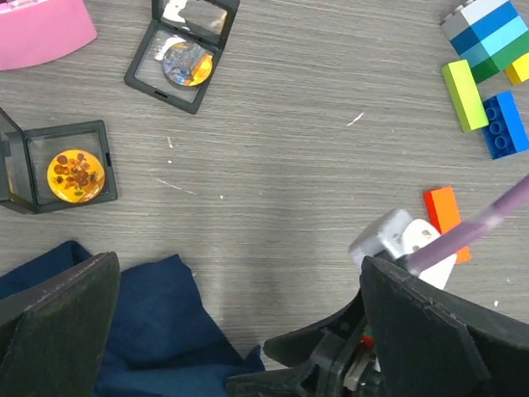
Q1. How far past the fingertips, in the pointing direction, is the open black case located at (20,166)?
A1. 155 mm

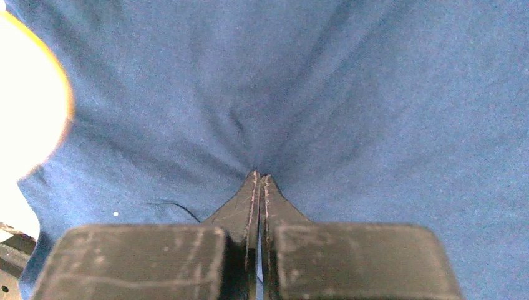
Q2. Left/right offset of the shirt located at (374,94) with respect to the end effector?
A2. right: 54 mm

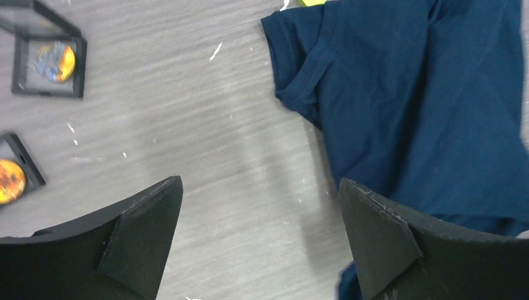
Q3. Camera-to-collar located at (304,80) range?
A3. 318 mm

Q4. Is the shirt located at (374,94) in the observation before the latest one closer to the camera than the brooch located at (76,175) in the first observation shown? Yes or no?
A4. yes

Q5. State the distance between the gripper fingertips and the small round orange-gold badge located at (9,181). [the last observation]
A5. 297 mm

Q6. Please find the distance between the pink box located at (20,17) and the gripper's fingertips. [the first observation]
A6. 275 mm

